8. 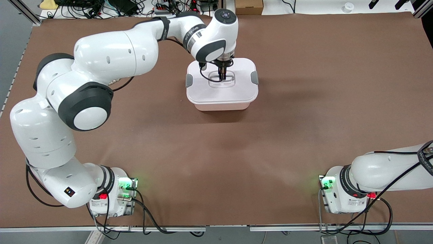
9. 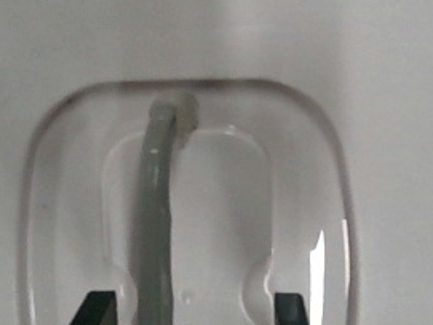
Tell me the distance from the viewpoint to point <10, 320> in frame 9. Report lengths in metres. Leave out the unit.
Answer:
0.186
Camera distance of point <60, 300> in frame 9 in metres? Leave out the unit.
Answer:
0.186
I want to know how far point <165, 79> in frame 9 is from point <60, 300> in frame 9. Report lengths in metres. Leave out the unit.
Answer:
0.072
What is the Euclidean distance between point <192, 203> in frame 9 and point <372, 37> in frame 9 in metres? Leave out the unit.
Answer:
0.069
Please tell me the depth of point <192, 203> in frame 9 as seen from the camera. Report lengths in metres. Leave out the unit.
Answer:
0.179
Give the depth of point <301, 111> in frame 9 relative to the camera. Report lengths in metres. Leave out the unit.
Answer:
0.174
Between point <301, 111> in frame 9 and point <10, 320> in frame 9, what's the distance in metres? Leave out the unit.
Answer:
0.104
